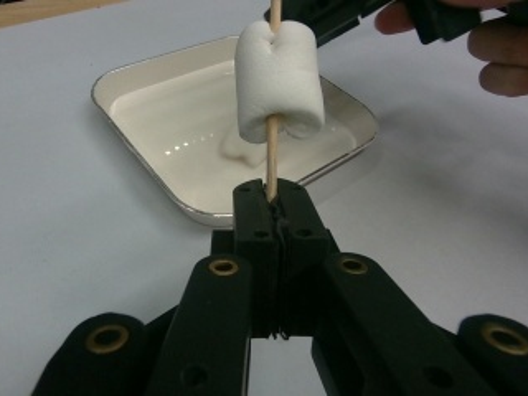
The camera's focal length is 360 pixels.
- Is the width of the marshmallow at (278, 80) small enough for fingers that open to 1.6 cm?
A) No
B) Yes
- A) No
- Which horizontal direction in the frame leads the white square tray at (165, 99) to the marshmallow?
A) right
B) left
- A) right
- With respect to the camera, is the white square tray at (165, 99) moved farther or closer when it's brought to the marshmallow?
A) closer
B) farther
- A) closer
